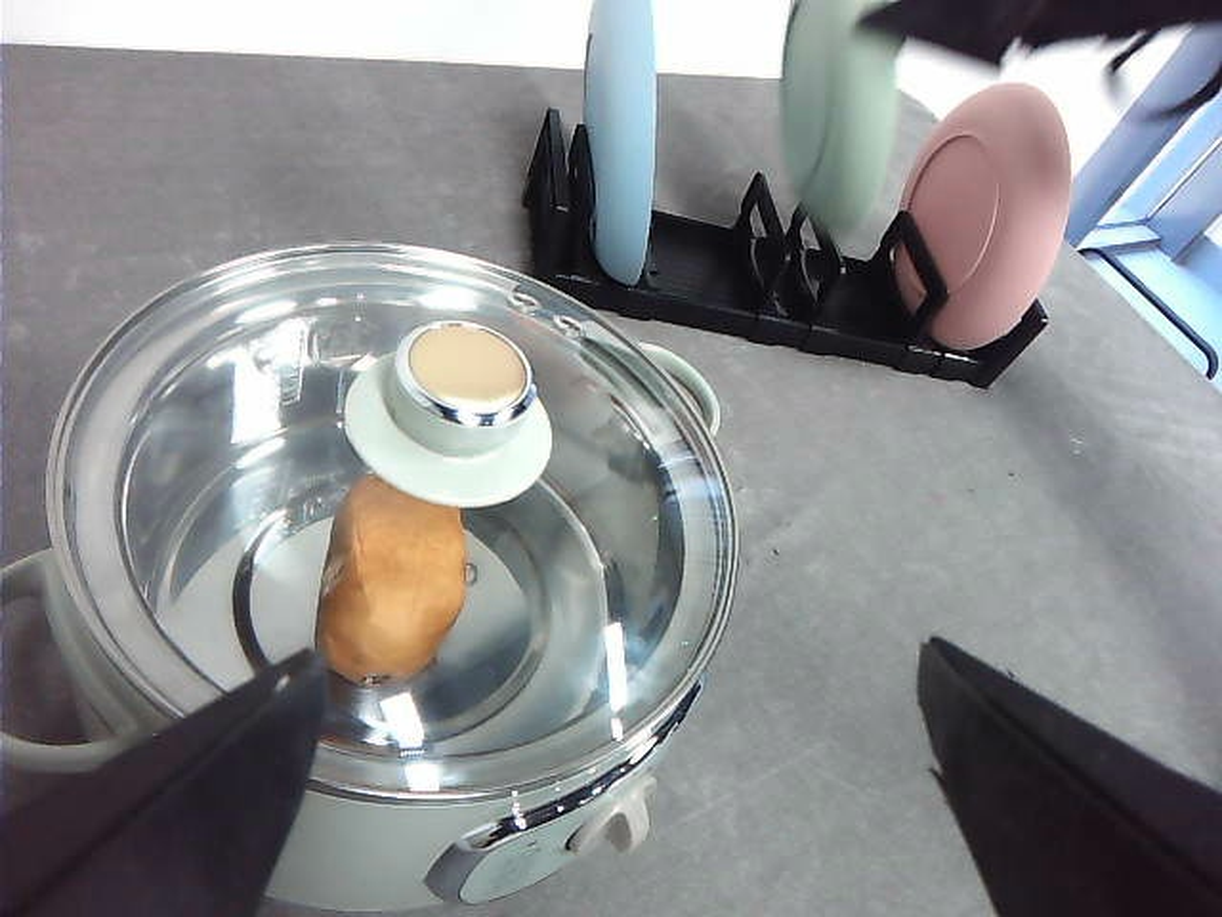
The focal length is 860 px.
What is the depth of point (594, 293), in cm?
63.5
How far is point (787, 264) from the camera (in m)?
0.684
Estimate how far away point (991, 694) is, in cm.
10.7
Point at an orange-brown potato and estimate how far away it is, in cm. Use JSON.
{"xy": [396, 554], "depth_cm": 33.5}
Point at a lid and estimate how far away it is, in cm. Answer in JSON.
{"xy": [205, 463], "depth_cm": 35.8}
